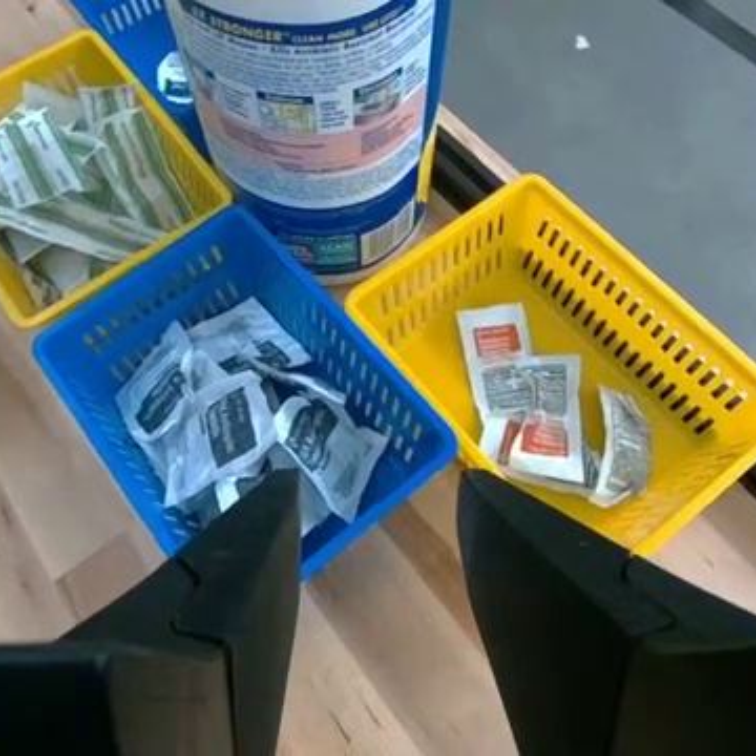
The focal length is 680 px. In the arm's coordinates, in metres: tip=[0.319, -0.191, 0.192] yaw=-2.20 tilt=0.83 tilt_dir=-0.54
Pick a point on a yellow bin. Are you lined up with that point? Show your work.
Yellow bin: at (80, 64)
Where the gripper would land if lowered vertically: (393, 632)
Offset right in the image ≈ -0.160 m
Offset up in the image ≈ 0.288 m
Image right, in the arm's axes = (cos(yaw), sin(yaw)) = (cos(-2.20), sin(-2.20)) = (-0.589, -0.808)
Image up, in the arm's axes = (-sin(yaw), cos(yaw)) = (0.808, -0.589)
Move = offset right × image right + offset up × image up = -0.160 × (-0.589, -0.808) + 0.288 × (0.808, -0.589) = (0.327, -0.040) m
Goal = tip + move = (0.319, -0.191) + (0.327, -0.040) = (0.646, -0.231) m
Distance to move = √(0.327² + (-0.040)²) = 0.329 m
Lined up (within 0.02 m)? 0.329 ≥ 0.02, so no
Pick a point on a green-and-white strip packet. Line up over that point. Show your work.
Green-and-white strip packet: at (150, 187)
Where the gripper would land if lowered vertically: (393, 632)
Offset right in the image ≈ -0.117 m
Offset up in the image ≈ 0.212 m
Image right, in the arm's axes = (cos(yaw), sin(yaw)) = (cos(-2.20), sin(-2.20)) = (-0.589, -0.808)
Image up, in the arm's axes = (-sin(yaw), cos(yaw)) = (0.808, -0.589)
Move = offset right × image right + offset up × image up = -0.117 × (-0.589, -0.808) + 0.212 × (0.808, -0.589) = (0.240, -0.030) m
Goal = tip + move = (0.319, -0.191) + (0.240, -0.030) = (0.559, -0.221) m
Distance to move = √(0.240² + (-0.030)²) = 0.242 m
Lined up before the move (within 0.02 m)? 0.242 ≥ 0.02, so no
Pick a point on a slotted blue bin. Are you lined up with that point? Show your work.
Slotted blue bin: at (229, 263)
Where the gripper would land if lowered vertically: (393, 632)
Offset right in the image ≈ -0.072 m
Offset up in the image ≈ 0.163 m
Image right, in the arm's axes = (cos(yaw), sin(yaw)) = (cos(-2.20), sin(-2.20)) = (-0.589, -0.808)
Image up, in the arm's axes = (-sin(yaw), cos(yaw)) = (0.808, -0.589)
Move = offset right × image right + offset up × image up = -0.072 × (-0.589, -0.808) + 0.163 × (0.808, -0.589) = (0.174, -0.038) m
Goal = tip + move = (0.319, -0.191) + (0.174, -0.038) = (0.493, -0.229) m
Distance to move = √(0.174² + (-0.038)²) = 0.178 m
Lined up (within 0.02 m)? 0.178 ≥ 0.02, so no
